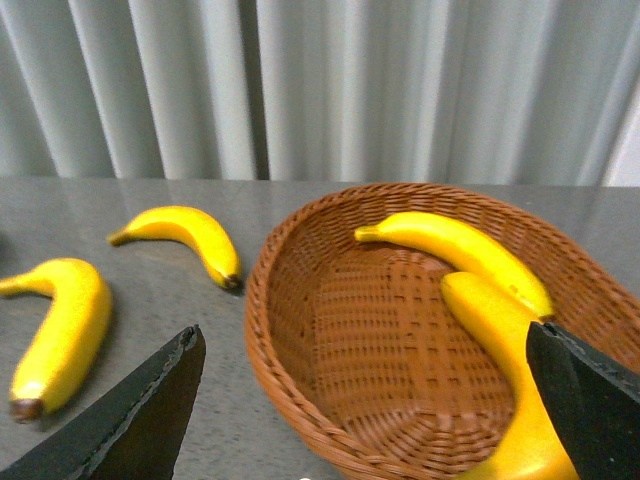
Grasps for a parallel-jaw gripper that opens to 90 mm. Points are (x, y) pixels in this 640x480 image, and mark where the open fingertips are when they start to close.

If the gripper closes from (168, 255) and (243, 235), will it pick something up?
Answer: Yes

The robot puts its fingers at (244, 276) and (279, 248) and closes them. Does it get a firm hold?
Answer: No

